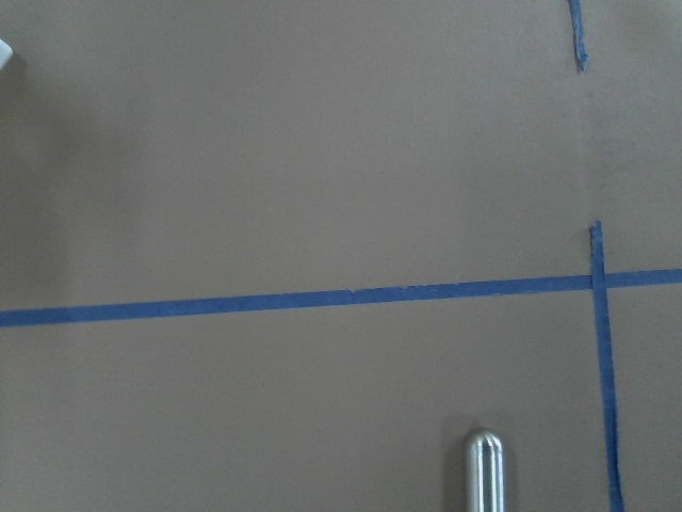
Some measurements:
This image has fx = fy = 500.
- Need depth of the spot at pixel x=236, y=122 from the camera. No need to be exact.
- It's 32 centimetres away.
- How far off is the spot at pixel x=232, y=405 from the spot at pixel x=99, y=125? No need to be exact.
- Best guess: 20 centimetres.
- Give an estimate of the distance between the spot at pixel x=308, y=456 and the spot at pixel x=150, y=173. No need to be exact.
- Roughly 20 centimetres.
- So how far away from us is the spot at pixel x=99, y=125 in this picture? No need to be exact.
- The depth is 31 centimetres.
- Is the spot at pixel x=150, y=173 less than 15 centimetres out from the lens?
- no
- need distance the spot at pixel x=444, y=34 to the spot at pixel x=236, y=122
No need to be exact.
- Just about 15 centimetres.
